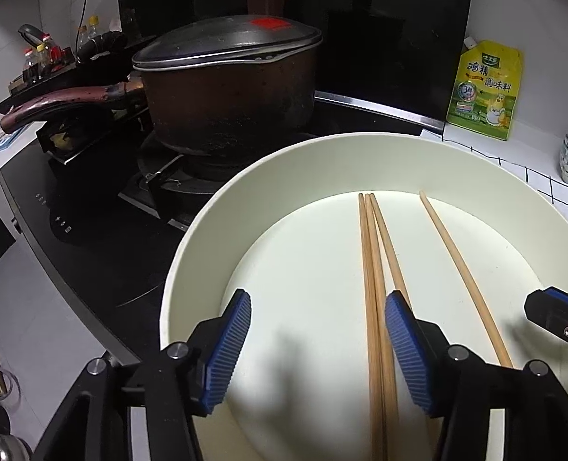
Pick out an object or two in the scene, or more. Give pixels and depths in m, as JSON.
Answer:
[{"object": "cream basin", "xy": [204, 236], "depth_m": 0.167}]

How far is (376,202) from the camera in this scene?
0.794 ft

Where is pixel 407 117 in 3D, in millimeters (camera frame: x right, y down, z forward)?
(206, -194, 433)

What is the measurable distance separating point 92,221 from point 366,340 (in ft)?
1.05

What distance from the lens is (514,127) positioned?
0.39 metres

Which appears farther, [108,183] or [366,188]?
[108,183]

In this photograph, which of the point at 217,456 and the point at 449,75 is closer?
the point at 217,456

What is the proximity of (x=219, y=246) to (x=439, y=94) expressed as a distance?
0.42 meters

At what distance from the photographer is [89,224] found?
0.29m

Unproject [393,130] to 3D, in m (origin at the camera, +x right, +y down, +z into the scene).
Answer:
(0.166, -0.155, 0.406)

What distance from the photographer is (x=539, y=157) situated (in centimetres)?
36.4

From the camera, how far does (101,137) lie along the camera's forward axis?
456mm

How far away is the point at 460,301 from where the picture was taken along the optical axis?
0.18 meters

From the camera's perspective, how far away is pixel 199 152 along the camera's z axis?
24.7 cm

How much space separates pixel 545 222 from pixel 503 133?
326 mm

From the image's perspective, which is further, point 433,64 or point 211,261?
point 433,64

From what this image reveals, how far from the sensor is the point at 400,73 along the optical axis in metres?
0.40

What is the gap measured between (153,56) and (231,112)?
0.09 metres
